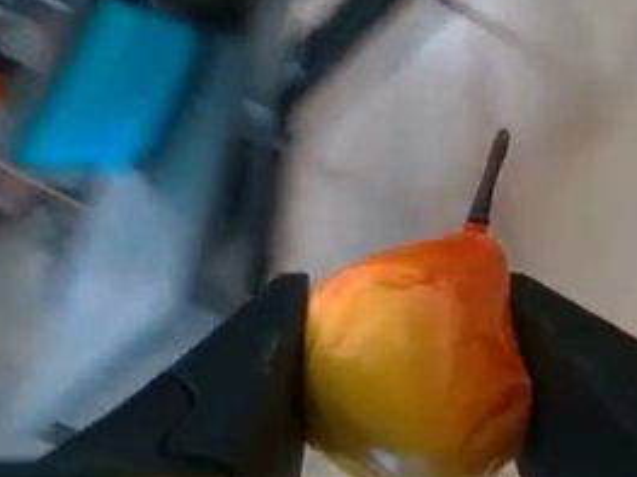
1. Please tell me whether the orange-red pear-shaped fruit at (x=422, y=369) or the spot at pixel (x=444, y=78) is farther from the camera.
the spot at pixel (x=444, y=78)
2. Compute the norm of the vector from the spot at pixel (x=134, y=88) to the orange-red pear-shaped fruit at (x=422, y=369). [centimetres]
37.4 cm
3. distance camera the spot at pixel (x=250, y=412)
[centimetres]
6.8 cm
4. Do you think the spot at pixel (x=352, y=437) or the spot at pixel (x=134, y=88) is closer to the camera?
the spot at pixel (x=352, y=437)
